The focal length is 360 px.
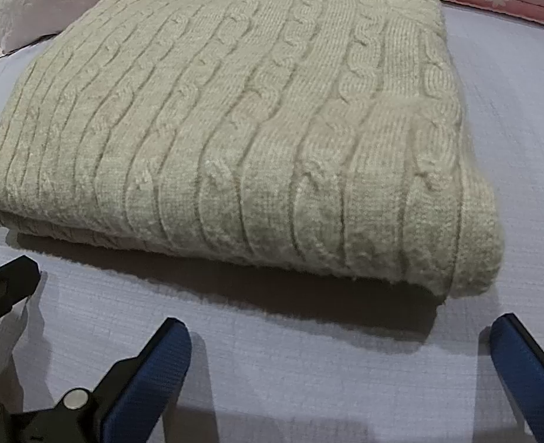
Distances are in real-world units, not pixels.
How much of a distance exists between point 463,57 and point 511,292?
0.169 meters

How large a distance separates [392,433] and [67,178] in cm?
15.6

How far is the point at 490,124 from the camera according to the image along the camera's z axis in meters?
0.178

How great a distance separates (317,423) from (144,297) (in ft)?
0.289

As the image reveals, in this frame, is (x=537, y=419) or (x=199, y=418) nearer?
(x=537, y=419)

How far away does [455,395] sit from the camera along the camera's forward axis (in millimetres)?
107

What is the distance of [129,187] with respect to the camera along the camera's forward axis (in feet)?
0.387

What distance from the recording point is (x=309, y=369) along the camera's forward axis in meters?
0.124

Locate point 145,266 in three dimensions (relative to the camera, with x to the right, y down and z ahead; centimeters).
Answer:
(-5.8, 2.0, 15.7)

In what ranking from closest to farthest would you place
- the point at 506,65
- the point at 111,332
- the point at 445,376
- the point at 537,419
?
the point at 537,419 → the point at 445,376 → the point at 111,332 → the point at 506,65

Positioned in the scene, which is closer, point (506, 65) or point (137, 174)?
point (137, 174)

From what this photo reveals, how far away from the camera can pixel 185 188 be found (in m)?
0.111

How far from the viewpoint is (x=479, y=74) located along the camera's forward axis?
0.198 metres

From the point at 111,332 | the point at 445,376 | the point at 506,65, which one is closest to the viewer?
the point at 445,376

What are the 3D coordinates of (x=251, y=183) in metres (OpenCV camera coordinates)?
(-0.006, -0.011, 0.103)

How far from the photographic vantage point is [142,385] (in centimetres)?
9.6

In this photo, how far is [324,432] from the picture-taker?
0.366 ft

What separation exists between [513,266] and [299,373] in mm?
104

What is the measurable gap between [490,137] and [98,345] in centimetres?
22.7

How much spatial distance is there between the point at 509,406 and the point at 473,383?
1.8cm

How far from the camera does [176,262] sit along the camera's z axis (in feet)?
0.510

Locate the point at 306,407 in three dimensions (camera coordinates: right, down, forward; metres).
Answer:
(0.010, 0.066, 0.117)
